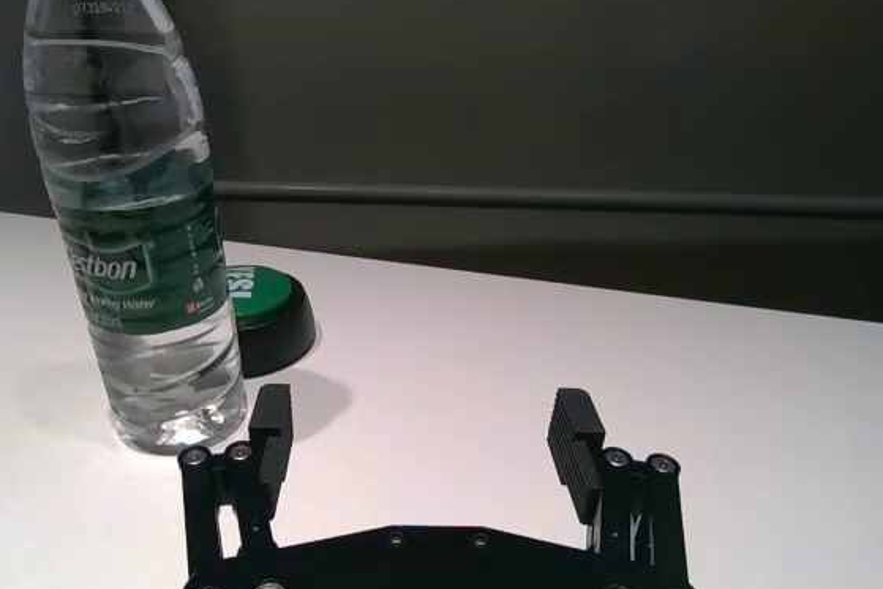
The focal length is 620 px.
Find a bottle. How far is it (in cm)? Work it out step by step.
Position in the image: (109, 79)
Opposite edges: (54, 206), (213, 179)
Apparent size = sqrt((213 - 54)**2 + (206 - 179)**2) = 161 px
Real size ~ 5.7 cm
Depth = focal length * real size / apparent size = 620 * 5.7 / 161 = 22.0 cm
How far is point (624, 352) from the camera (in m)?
0.358
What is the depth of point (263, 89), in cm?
83.4
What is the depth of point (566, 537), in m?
0.241
